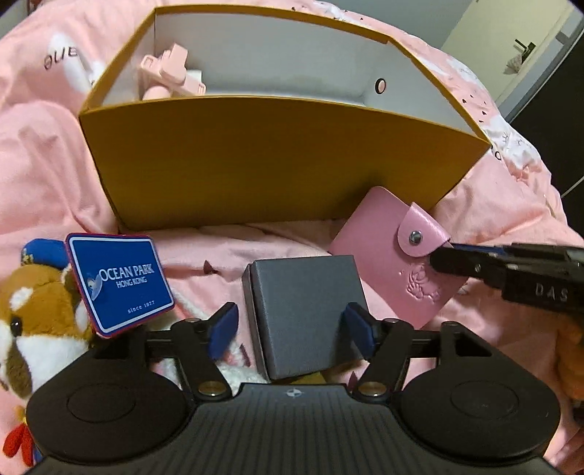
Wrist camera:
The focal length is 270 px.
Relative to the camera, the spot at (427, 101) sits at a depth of 240 mm.
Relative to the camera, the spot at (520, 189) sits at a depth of 251 mm.
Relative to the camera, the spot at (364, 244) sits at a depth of 203 mm.
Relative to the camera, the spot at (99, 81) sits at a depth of 102 mm.
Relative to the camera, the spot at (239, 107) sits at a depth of 118 mm.
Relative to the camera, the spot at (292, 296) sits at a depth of 153 mm.
